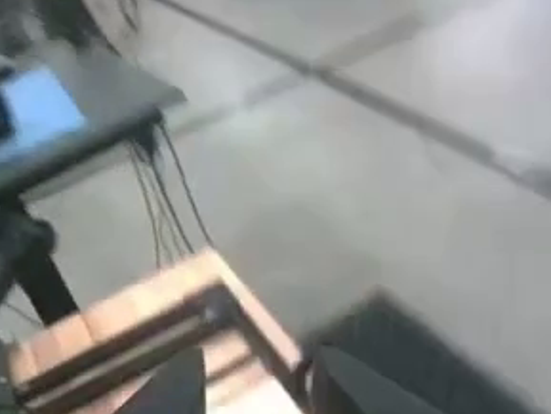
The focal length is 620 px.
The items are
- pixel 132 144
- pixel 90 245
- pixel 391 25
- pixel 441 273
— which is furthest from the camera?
pixel 391 25

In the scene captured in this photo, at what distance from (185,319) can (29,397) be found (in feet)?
0.753

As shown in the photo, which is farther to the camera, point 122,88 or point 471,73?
point 471,73

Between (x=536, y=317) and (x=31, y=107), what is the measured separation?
1.486 metres

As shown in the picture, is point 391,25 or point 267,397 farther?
point 391,25

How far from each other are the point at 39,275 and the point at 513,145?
6.725 ft

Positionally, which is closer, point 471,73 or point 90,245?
point 90,245

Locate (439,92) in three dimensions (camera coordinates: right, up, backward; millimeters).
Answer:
(735, 516, -3006)

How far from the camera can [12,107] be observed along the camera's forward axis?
1200mm

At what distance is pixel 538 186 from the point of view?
91.90 inches

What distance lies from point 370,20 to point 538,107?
55.89 inches

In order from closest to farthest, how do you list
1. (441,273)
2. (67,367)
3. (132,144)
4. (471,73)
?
(67,367) → (132,144) → (441,273) → (471,73)

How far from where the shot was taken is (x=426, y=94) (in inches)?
118.67

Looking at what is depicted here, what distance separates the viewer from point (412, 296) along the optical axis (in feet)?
6.573

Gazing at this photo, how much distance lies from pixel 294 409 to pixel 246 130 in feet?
8.119

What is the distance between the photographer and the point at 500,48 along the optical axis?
322.2 cm

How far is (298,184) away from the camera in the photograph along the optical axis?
2631mm

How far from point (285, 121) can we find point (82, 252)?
4.026ft

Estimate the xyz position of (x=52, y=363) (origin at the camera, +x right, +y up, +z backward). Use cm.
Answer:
(-30.4, -21.2, -79.8)

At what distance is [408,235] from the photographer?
224.4 cm

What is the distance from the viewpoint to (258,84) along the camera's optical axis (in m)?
3.464

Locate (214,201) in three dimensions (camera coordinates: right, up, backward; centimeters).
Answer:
(-26.8, 2.1, -264.5)

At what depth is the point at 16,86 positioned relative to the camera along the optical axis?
128.0 centimetres
